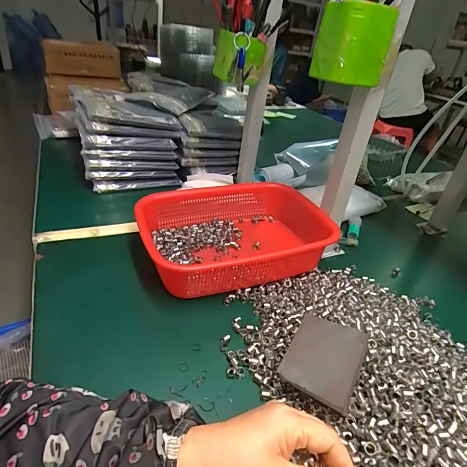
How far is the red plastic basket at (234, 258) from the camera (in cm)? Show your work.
Edges: (147, 252), (331, 218)
Real size ≈ 29.7 cm
Size in the image = √((331 - 147)² + (252 - 218)²) = 187 px
Focal length ≈ 330 px
Depth = focal length · real size / size in the image = 330 · 29.7 / 187 = 52.4 cm
